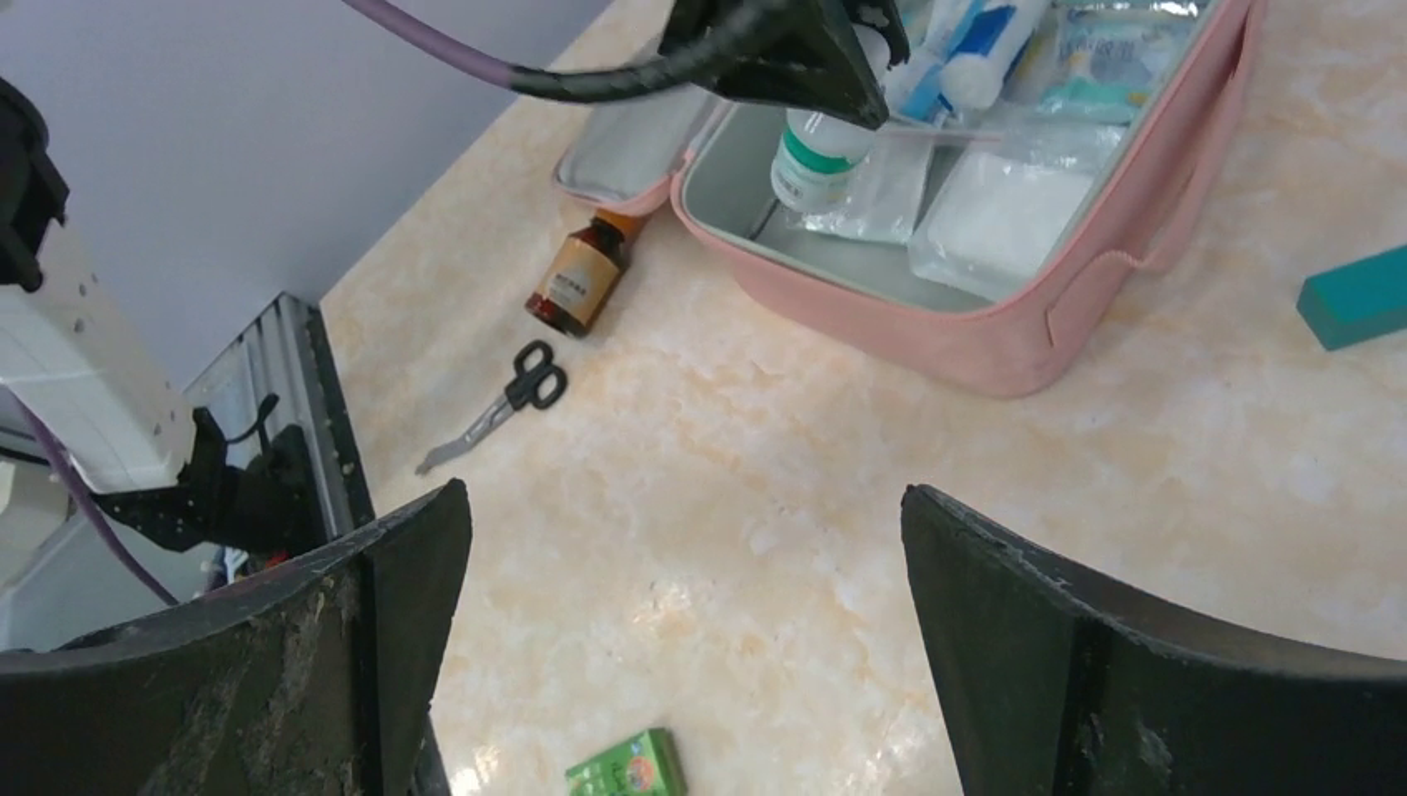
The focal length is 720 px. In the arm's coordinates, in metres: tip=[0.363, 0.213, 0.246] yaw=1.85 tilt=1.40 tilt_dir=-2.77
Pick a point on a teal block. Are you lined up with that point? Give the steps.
Teal block: at (1351, 305)
Going straight down, the gripper lands at: (918, 665)
Gap right in the picture ≈ 0.195 m
Gap up in the picture ≈ 0.116 m
Picture right, in the arm's axes = (cos(yaw), sin(yaw)) = (cos(1.85), sin(1.85)) = (-0.276, 0.961)
Picture up, in the arm's axes = (-sin(yaw), cos(yaw)) = (-0.961, -0.276)
Move = gap right × picture right + gap up × picture up = 0.195 × (-0.276, 0.961) + 0.116 × (-0.961, -0.276) = (-0.165, 0.155) m
Target = tip + move = (0.363, 0.213) + (-0.165, 0.155) = (0.198, 0.368) m
Distance to move = √((-0.165)² + 0.155²) = 0.226 m
Lined up (within 0.02 m)? 0.226 ≥ 0.02, so no
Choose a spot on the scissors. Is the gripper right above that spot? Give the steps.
Scissors: at (540, 373)
Going straight down, the gripper lands at: (918, 665)
Gap right in the picture ≈ -0.244 m
Gap up in the picture ≈ 0.223 m
Picture right, in the arm's axes = (cos(yaw), sin(yaw)) = (cos(1.85), sin(1.85)) = (-0.276, 0.961)
Picture up, in the arm's axes = (-sin(yaw), cos(yaw)) = (-0.961, -0.276)
Move = gap right × picture right + gap up × picture up = -0.244 × (-0.276, 0.961) + 0.223 × (-0.961, -0.276) = (-0.147, -0.296) m
Target = tip + move = (0.363, 0.213) + (-0.147, -0.296) = (0.216, -0.083) m
Distance to move = √((-0.147)² + (-0.296)²) = 0.330 m
Lined up (within 0.02 m)? 0.330 ≥ 0.02, so no
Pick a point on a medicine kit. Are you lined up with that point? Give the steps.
Medicine kit: at (959, 277)
Going straight down, the gripper lands at: (918, 665)
Gap right in the picture ≈ 0.055 m
Gap up in the picture ≈ 0.187 m
Picture right, in the arm's axes = (cos(yaw), sin(yaw)) = (cos(1.85), sin(1.85)) = (-0.276, 0.961)
Picture up, in the arm's axes = (-sin(yaw), cos(yaw)) = (-0.961, -0.276)
Move = gap right × picture right + gap up × picture up = 0.055 × (-0.276, 0.961) + 0.187 × (-0.961, -0.276) = (-0.195, 0.001) m
Target = tip + move = (0.363, 0.213) + (-0.195, 0.001) = (0.168, 0.214) m
Distance to move = √((-0.195)² + 0.001²) = 0.195 m
Lined up (within 0.02 m)? 0.195 ≥ 0.02, so no
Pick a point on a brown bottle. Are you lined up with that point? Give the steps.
Brown bottle: at (564, 305)
Going straight down, the gripper lands at: (918, 665)
Gap right in the picture ≈ -0.200 m
Gap up in the picture ≈ 0.248 m
Picture right, in the arm's axes = (cos(yaw), sin(yaw)) = (cos(1.85), sin(1.85)) = (-0.276, 0.961)
Picture up, in the arm's axes = (-sin(yaw), cos(yaw)) = (-0.961, -0.276)
Move = gap right × picture right + gap up × picture up = -0.200 × (-0.276, 0.961) + 0.248 × (-0.961, -0.276) = (-0.183, -0.261) m
Target = tip + move = (0.363, 0.213) + (-0.183, -0.261) = (0.180, -0.048) m
Distance to move = √((-0.183)² + (-0.261)²) = 0.319 m
Lined up (within 0.02 m)? 0.319 ≥ 0.02, so no
